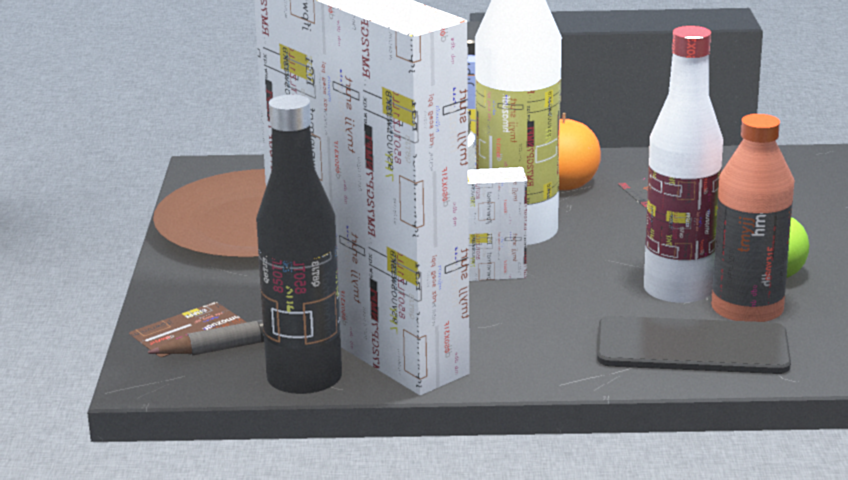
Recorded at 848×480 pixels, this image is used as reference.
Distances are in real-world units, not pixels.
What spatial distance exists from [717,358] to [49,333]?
1.96 meters

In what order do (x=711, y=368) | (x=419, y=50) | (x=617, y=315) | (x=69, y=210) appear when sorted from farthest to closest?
(x=69, y=210)
(x=617, y=315)
(x=711, y=368)
(x=419, y=50)

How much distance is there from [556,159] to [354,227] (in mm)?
289

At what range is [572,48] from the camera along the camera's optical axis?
348.3cm

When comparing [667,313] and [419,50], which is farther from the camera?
[667,313]

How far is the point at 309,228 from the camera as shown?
1.28 metres

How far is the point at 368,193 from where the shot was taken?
130.4 cm

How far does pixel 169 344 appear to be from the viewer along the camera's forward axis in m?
1.38

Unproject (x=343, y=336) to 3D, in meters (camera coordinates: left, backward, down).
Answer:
(0.065, -1.393, 0.078)

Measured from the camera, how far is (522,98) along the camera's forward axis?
1506mm

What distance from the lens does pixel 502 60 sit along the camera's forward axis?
1.49 m

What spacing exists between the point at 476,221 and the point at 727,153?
386 millimetres

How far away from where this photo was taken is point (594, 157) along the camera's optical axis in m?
1.65

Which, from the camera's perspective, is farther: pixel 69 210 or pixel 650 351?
pixel 69 210

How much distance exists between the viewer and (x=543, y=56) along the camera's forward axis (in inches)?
58.87

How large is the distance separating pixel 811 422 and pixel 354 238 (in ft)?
1.25

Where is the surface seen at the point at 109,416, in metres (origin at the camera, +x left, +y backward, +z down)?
(0.242, -1.322, 0.136)
